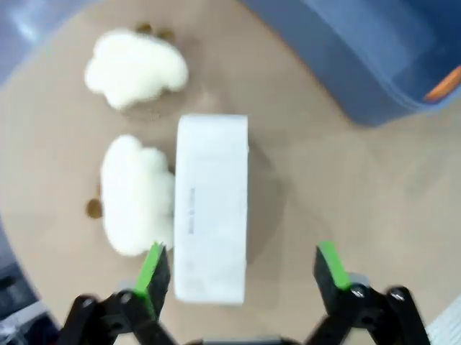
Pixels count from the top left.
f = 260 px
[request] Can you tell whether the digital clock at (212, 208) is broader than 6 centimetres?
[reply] No
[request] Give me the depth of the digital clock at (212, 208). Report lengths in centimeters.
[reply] Around 16.6 centimetres
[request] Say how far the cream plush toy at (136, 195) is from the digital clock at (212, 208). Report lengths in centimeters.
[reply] Around 7.1 centimetres
